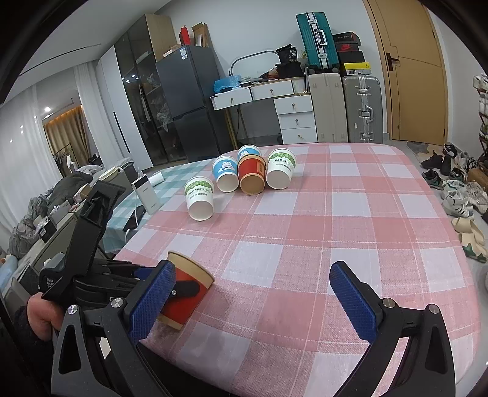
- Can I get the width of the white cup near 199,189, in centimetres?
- 5.9 centimetres
